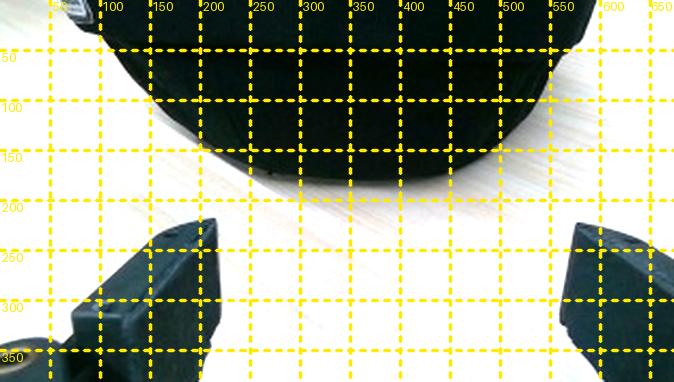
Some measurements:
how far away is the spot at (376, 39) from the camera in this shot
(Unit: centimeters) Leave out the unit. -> 14.0
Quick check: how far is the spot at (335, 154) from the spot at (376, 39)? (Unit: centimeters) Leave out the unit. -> 5.0
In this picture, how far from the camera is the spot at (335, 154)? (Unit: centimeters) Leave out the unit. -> 17.8
